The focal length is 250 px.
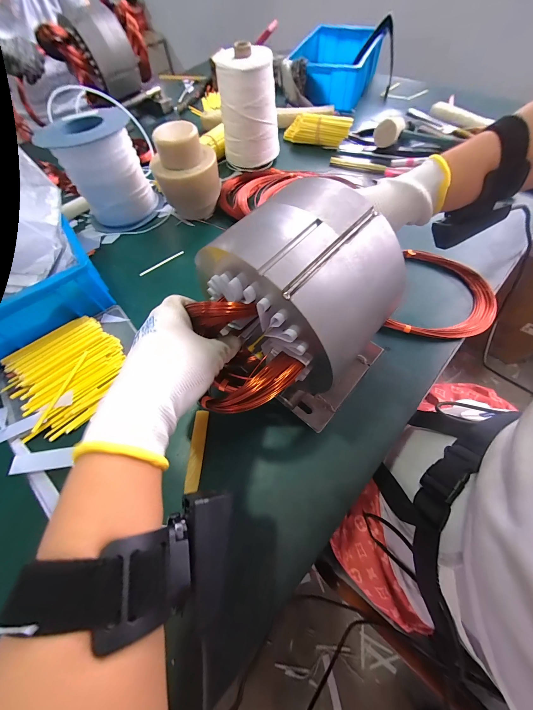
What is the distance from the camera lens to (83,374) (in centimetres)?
33.2

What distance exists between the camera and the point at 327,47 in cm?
78.6

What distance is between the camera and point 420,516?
28.4 cm

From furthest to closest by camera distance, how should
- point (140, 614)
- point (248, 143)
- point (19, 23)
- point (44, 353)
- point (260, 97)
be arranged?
point (19, 23), point (248, 143), point (260, 97), point (44, 353), point (140, 614)

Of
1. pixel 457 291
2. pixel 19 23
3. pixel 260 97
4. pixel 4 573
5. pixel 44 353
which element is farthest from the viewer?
pixel 19 23

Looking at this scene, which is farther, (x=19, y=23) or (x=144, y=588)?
(x=19, y=23)

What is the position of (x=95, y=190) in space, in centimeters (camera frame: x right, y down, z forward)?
(-30.4, -29.3, 45.1)

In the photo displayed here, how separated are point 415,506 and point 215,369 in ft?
0.931

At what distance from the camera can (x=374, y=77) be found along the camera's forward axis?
2.416 ft

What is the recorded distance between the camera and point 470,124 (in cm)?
57.1

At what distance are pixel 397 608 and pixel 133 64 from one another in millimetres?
1258

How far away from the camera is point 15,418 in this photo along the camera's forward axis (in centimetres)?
31.0

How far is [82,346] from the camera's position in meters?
0.344

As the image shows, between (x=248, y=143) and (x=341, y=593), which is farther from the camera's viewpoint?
(x=248, y=143)

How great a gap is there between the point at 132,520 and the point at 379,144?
74.9cm

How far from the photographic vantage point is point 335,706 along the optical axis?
0.686m

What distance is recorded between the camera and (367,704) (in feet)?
2.271

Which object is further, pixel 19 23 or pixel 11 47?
pixel 19 23

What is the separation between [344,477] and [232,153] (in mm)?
648

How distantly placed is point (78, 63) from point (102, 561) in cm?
99.5

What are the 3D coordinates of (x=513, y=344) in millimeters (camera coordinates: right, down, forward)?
(1038, -46, 1064)

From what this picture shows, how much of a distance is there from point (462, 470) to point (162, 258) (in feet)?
1.715

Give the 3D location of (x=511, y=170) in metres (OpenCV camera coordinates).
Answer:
(0.221, -0.167, 0.228)
